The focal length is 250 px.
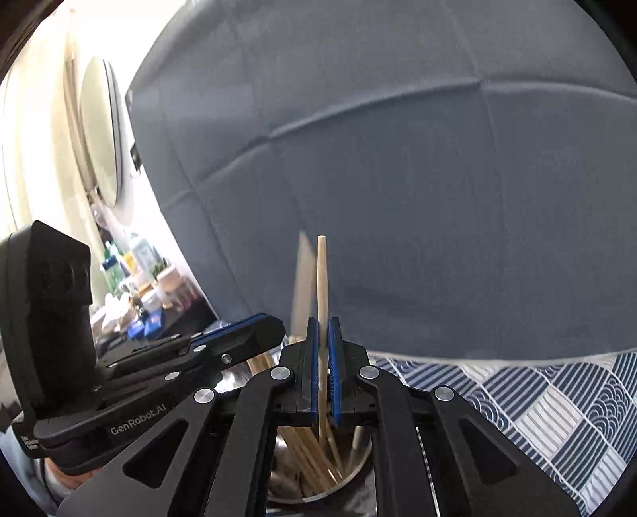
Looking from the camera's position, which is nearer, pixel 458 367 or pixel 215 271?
pixel 458 367

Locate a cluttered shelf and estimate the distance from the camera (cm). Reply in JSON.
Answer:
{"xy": [139, 278], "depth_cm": 64.4}

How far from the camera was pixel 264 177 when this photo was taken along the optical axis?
268 mm

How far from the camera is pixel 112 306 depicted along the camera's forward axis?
50.8 centimetres

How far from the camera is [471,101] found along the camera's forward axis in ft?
0.418

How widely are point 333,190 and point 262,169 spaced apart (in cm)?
9.1

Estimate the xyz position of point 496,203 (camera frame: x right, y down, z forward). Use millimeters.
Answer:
(149, -51, 160)

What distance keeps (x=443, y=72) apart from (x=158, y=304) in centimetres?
75.3

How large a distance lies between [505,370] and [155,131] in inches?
26.48

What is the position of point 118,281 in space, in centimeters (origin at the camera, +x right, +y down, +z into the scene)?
(-79.1, 6.7, 73.9)

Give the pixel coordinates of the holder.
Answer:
(358, 469)

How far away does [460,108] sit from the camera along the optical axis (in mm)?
136

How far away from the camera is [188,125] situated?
283mm

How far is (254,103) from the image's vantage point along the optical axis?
219mm

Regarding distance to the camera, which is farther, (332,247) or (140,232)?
(140,232)

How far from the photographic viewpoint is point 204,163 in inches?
12.06

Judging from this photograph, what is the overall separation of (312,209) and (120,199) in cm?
73.1

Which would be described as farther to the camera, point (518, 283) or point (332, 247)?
point (332, 247)

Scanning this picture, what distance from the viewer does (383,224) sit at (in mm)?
228
